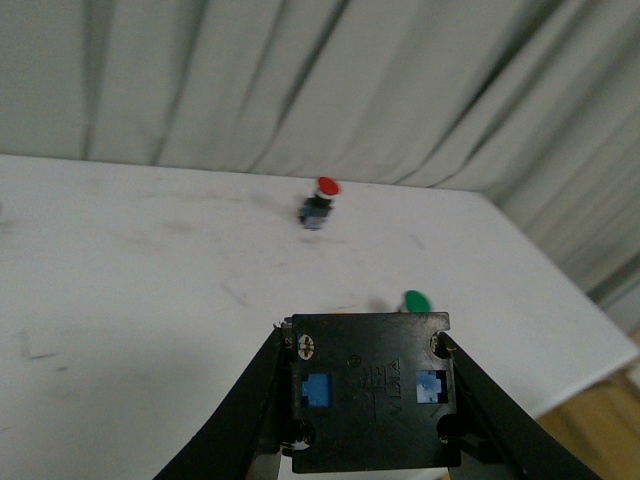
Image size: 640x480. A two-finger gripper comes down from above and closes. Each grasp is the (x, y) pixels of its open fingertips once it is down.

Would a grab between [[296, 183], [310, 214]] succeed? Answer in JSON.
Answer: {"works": false, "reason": "slips"}

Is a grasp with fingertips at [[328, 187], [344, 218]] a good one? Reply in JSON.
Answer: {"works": false, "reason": "slips"}

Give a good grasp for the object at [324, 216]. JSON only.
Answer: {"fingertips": [[299, 191], [341, 210]]}

